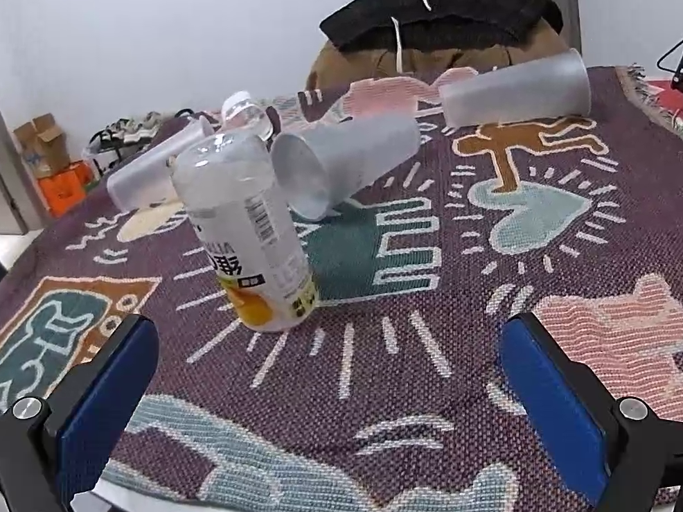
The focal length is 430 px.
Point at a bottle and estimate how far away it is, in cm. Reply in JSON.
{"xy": [237, 210], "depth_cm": 24.0}
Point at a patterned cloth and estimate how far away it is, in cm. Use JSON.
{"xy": [380, 413], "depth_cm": 21.1}
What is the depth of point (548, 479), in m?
0.147
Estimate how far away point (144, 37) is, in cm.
195.3
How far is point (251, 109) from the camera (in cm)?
58.8
